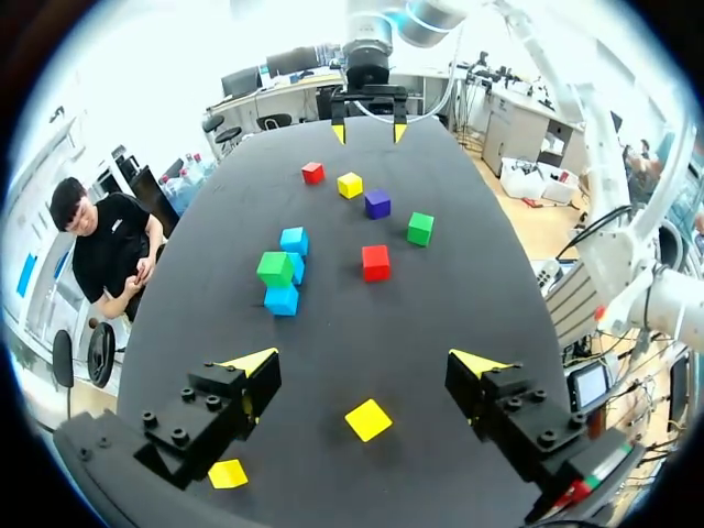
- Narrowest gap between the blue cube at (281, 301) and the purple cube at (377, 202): 16.0 cm
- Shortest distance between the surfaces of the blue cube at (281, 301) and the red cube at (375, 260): 8.2 cm
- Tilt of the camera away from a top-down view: 37 degrees
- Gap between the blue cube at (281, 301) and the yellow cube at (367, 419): 12.9 cm
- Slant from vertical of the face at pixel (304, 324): 90 degrees
